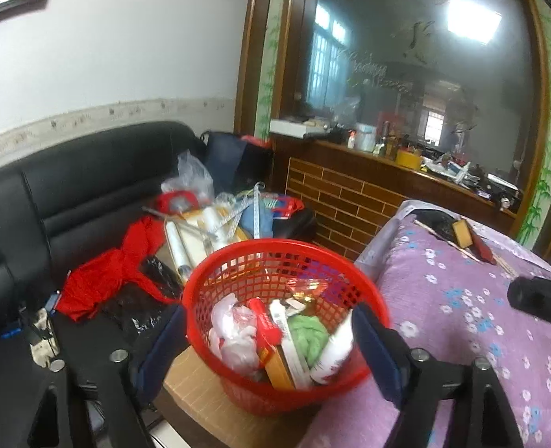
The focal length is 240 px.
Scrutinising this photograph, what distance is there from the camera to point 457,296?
0.298 m

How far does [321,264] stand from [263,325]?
0.110m

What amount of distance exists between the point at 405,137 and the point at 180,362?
109.8 cm

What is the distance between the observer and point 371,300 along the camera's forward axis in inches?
9.62

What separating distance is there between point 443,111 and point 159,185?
1.277 metres

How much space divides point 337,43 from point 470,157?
0.856 metres

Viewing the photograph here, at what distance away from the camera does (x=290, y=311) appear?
263mm

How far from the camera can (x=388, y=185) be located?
874 millimetres

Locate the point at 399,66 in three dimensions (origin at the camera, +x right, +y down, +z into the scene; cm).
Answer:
(56.8, -73.3, 83.2)

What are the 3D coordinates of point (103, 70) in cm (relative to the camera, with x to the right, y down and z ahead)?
(-77.8, -72.9, 73.1)

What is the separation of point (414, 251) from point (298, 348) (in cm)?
28.1

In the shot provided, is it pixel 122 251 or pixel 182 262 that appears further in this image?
pixel 122 251

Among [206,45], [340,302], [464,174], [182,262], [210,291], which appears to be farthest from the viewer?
[206,45]

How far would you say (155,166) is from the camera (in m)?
0.928

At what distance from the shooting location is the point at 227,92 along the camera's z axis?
1415 millimetres

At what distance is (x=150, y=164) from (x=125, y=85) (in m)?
0.468

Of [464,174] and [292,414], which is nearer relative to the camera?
[292,414]

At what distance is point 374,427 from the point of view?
134 mm

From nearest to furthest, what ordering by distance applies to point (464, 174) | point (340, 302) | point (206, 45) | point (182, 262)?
point (340, 302) → point (182, 262) → point (464, 174) → point (206, 45)

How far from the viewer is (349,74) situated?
3.300 feet

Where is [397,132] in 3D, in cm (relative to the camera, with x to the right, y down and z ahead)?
(55.1, -42.4, 94.4)

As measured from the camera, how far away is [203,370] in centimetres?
30.1
